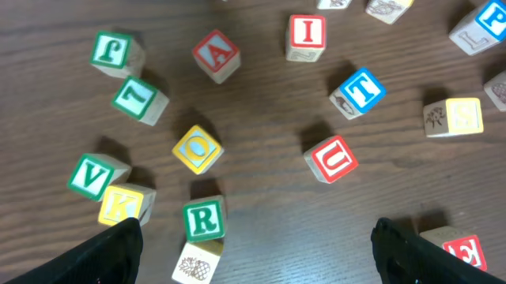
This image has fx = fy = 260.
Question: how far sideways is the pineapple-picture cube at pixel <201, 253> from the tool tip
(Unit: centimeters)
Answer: 4.1 centimeters left

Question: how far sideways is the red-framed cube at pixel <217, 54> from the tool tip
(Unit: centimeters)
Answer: 3.1 centimeters left

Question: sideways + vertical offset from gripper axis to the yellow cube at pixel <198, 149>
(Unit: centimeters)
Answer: 4.5 centimeters left and 2.4 centimeters down

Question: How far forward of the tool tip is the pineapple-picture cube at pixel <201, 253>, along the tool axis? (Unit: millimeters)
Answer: ~71 millimeters

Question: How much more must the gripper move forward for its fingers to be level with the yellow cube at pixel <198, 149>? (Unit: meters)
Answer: ~0.113 meters

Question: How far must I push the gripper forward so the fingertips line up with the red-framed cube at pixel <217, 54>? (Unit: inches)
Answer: ~6.1 inches

